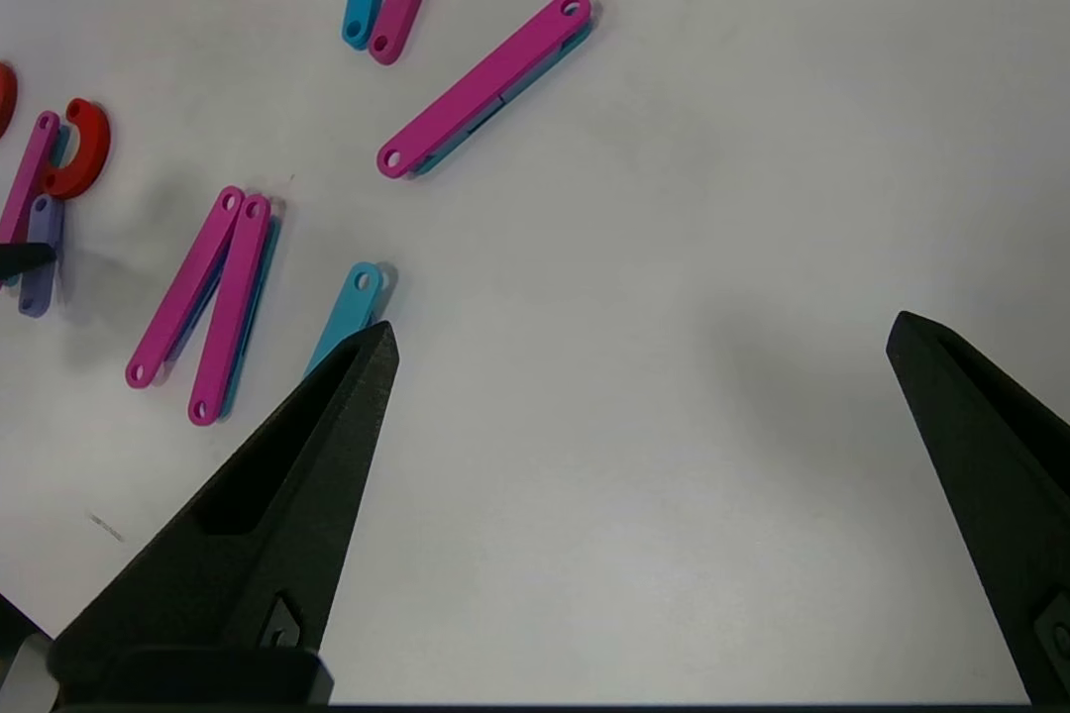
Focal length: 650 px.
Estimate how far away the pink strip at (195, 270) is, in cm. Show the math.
Actual span ≈ 13.2 cm
Opposite edges: (133, 387), (239, 190)
Span in pixels = √((239 - 133)² + (387 - 190)²) = 224 px
Depth = focal length × actual span / span in pixels = 650 × 13.2 / 224 = 38.3 cm
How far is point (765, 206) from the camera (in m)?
0.27
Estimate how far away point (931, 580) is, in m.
0.23
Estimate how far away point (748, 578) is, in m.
0.25
